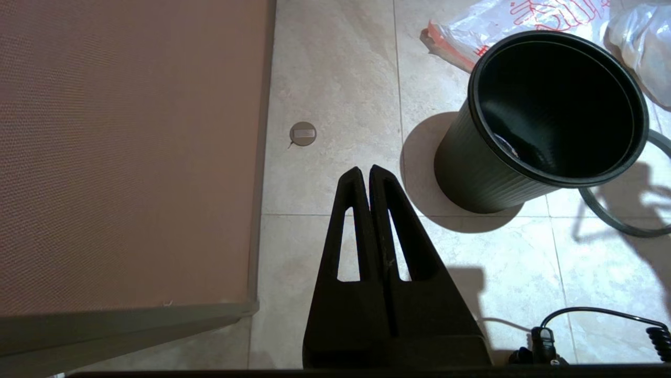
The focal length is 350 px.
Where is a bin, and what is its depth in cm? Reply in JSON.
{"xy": [483, 178], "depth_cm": 55.8}
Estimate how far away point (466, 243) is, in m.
0.71
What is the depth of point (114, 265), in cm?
24.8
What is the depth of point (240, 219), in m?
0.57
